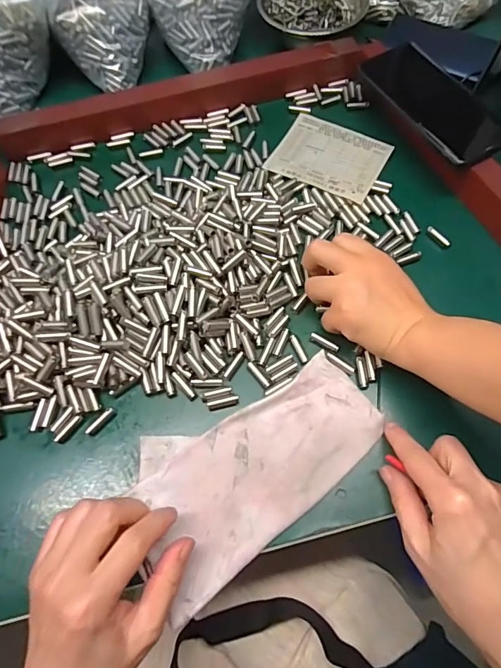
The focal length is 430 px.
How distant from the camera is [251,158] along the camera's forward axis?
0.437m

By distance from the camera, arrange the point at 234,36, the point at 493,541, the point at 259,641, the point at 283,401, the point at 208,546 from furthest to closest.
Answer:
the point at 234,36
the point at 259,641
the point at 283,401
the point at 208,546
the point at 493,541

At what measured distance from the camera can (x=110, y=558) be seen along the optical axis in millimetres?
246

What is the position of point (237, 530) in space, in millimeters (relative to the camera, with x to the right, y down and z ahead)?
(-9, 132, 306)

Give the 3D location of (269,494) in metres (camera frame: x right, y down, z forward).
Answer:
(0.013, 0.111, 0.314)

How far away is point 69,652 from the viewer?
23.2 cm

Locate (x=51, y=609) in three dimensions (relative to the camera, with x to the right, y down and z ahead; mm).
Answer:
(-103, 141, 236)

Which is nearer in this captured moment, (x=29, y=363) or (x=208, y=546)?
(x=208, y=546)

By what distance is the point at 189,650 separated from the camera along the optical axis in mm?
436

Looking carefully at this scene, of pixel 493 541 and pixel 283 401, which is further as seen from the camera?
pixel 283 401

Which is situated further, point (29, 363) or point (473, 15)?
point (473, 15)

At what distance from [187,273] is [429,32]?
43.1cm

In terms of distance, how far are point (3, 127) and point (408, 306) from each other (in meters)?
0.433

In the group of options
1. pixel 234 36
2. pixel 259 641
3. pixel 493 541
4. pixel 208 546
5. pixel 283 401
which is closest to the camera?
pixel 493 541

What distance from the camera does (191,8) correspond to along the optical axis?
0.435m

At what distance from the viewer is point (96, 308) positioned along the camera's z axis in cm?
34.4

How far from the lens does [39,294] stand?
0.362 meters

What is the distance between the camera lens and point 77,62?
1.517 ft

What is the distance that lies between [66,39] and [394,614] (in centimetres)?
67.3

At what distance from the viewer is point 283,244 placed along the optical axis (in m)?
0.388

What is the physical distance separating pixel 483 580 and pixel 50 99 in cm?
61.7

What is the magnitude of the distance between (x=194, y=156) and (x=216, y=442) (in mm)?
294
